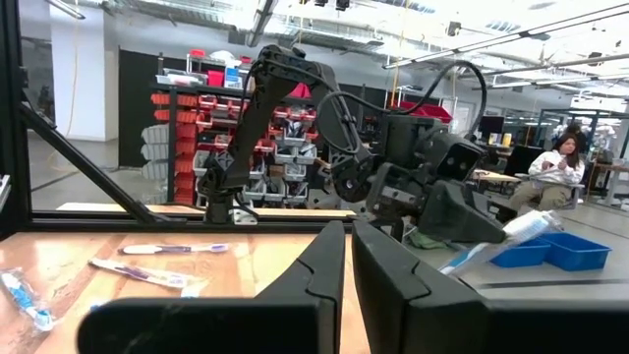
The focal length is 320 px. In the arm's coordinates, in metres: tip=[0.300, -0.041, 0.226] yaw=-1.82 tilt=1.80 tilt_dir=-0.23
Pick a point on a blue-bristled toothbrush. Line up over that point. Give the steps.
Blue-bristled toothbrush: at (40, 315)
Spot straight below the gripper: below the picture
Error right in the picture ≈ -0.311 m
Error up in the picture ≈ 0.233 m
Picture right, in the arm's axes = (cos(yaw), sin(yaw)) = (cos(-1.82), sin(-1.82)) = (-0.247, -0.969)
Picture up, in the arm's axes = (-sin(yaw), cos(yaw)) = (0.969, -0.247)
Move = error right × picture right + error up × picture up = -0.311 × (-0.247, -0.969) + 0.233 × (0.969, -0.247) = (0.303, 0.244) m
New position = tip + move = (0.300, -0.041) + (0.303, 0.244) = (0.603, 0.203) m
Distance to move = √(0.303² + 0.244²) = 0.389 m
Lined up before moving (within 0.02 m)? 0.389 ≥ 0.02, so no
